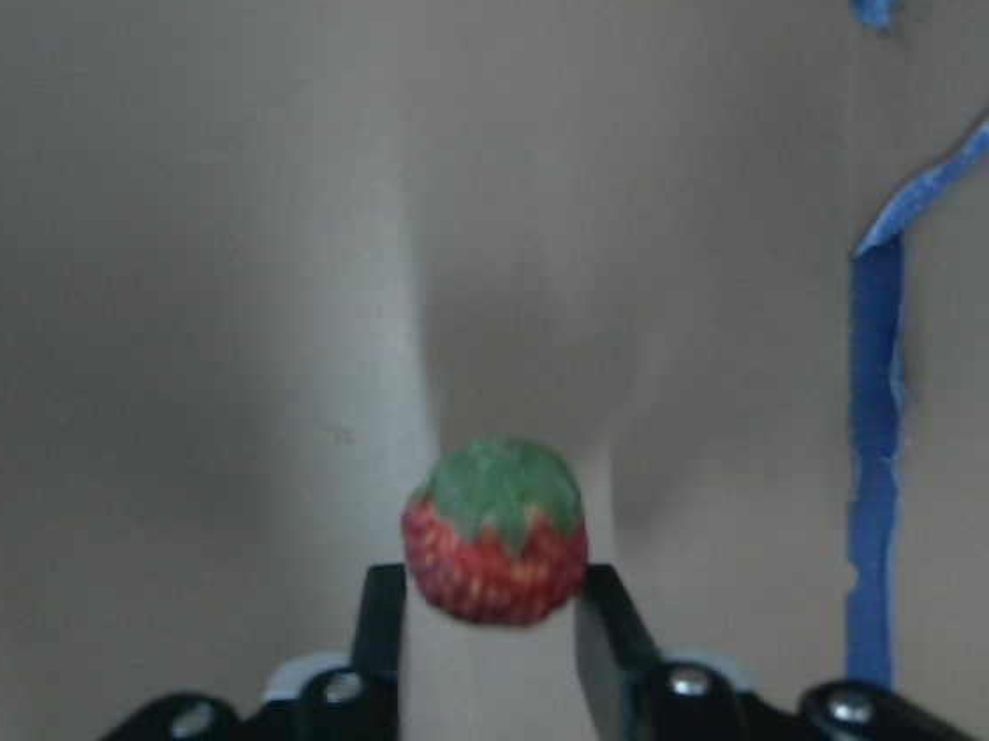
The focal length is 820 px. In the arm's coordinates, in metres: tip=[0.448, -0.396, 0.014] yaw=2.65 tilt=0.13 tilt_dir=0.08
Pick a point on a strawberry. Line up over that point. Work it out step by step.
Strawberry: pixel (493, 532)
Going straight down, the gripper lands at: (494, 570)
Gap right in the image: about 0.001 m
Gap up in the image: about 0.023 m
Image right, in the arm's axes = (cos(yaw), sin(yaw)) = (cos(2.65), sin(2.65)) = (-0.882, 0.472)
Image up, in the arm's axes = (-sin(yaw), cos(yaw)) = (-0.472, -0.882)
Move = gap right * image right + gap up * image up = 0.001 * (-0.882, 0.472) + 0.023 * (-0.472, -0.882) = (-0.012, -0.020) m
Target = tip + move = (0.448, -0.396) + (-0.012, -0.020) = (0.436, -0.416) m
Distance to move = sqrt((-0.012)^2 + (-0.020)^2) = 0.023 m
Lined up before the move (within 0.02 m)? 0.023 >= 0.02, so no
